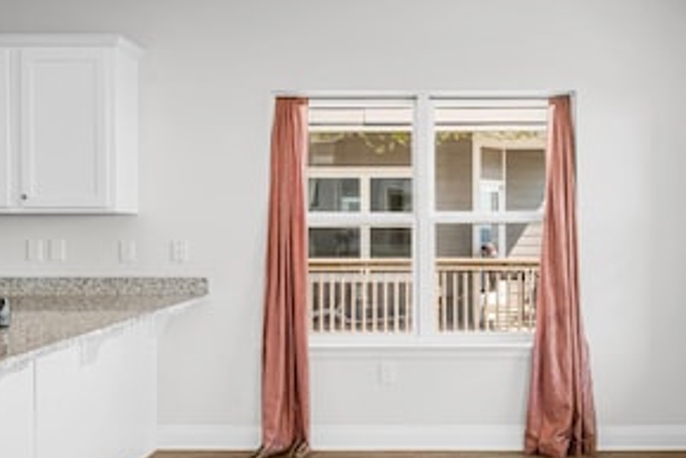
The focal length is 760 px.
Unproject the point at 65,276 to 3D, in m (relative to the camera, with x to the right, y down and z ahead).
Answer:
(-1.51, 0.26, 4.38)

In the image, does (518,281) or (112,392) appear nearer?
(112,392)

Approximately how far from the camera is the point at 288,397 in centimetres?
423

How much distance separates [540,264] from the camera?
13.9 feet

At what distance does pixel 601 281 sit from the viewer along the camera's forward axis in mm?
4124

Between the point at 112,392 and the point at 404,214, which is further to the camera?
the point at 404,214

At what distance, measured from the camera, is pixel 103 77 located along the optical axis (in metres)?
4.02

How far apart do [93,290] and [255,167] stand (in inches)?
43.7

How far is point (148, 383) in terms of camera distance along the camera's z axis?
425cm

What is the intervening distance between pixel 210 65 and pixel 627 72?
2.33 meters

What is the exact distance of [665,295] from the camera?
13.4 ft

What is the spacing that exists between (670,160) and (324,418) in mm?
2425

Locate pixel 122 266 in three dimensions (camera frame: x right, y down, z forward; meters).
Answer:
(-1.20, 0.21, 4.36)

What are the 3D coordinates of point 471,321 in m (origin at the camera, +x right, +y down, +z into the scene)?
(0.77, 0.55, 4.45)

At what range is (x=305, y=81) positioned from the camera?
4.28 meters

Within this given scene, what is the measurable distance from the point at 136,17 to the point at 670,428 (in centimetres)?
376

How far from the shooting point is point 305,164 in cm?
434

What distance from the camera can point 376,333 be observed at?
4453mm

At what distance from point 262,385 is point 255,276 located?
1.99 feet

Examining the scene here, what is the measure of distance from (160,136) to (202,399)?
149 centimetres

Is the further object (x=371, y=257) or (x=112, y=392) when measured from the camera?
(x=371, y=257)
